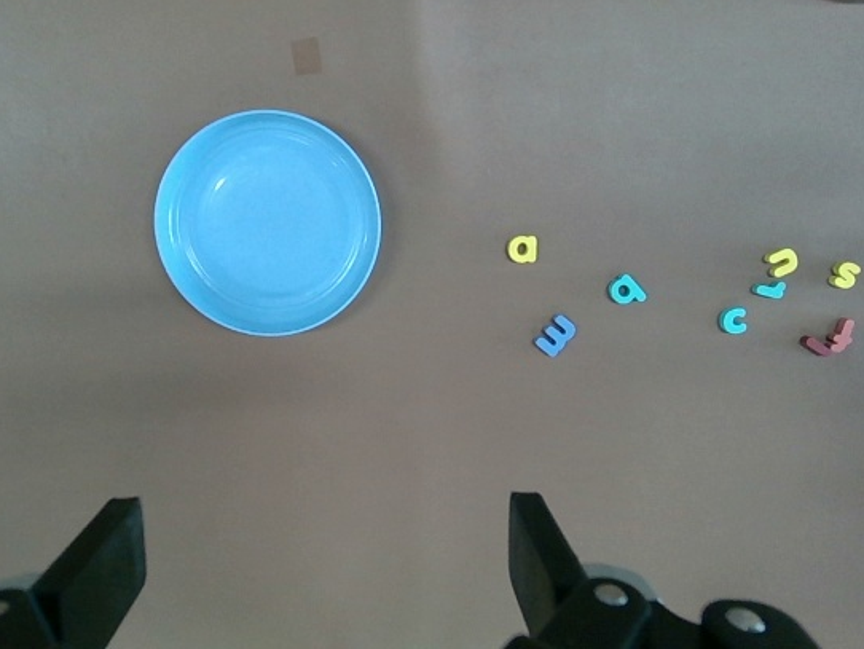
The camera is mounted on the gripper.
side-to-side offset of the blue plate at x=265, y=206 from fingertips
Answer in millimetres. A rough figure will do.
83 millimetres to the left
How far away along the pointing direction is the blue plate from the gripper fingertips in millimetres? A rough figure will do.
400 millimetres
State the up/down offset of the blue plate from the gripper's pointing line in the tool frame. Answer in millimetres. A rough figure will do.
87 millimetres up
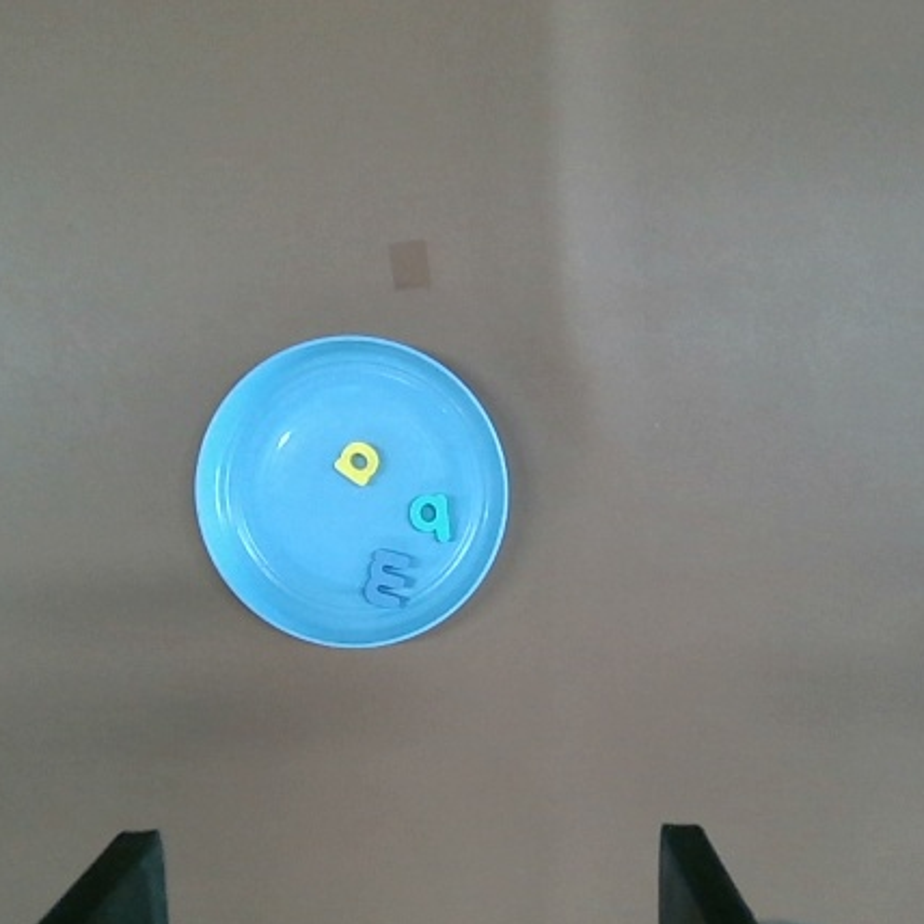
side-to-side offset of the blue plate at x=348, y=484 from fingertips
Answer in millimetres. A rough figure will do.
69 millimetres to the left
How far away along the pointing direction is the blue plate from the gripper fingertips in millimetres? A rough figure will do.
390 millimetres
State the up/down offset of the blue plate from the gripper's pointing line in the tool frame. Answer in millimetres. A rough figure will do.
56 millimetres up
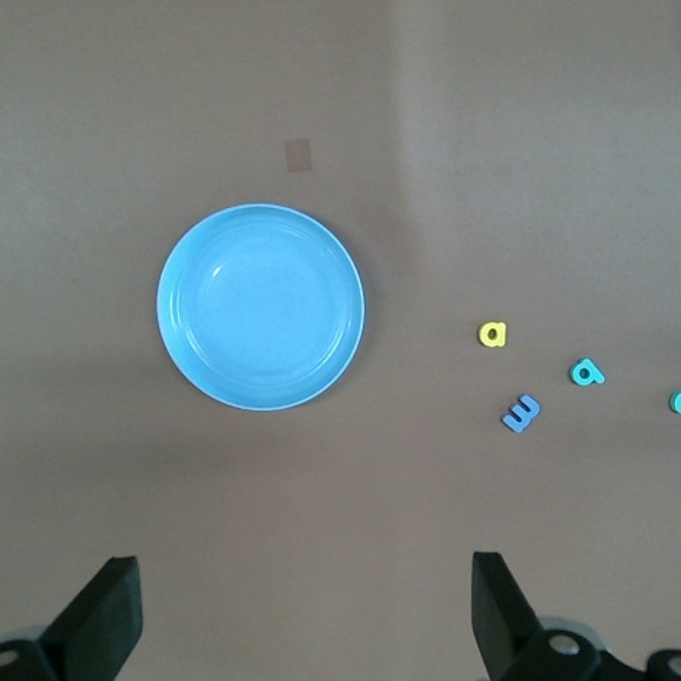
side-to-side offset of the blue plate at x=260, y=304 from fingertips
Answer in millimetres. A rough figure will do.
73 millimetres to the left
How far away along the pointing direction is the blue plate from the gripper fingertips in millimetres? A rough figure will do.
398 millimetres
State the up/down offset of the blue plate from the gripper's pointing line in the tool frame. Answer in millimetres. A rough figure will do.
76 millimetres up
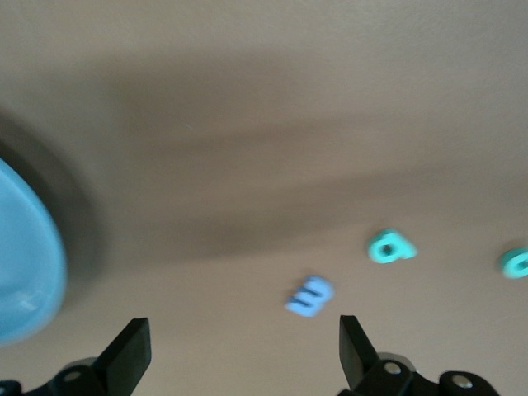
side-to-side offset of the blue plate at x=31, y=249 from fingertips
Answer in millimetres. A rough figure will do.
163 millimetres to the left
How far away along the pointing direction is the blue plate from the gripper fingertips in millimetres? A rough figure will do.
71 millimetres
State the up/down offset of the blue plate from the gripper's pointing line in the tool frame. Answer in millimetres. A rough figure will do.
21 millimetres up
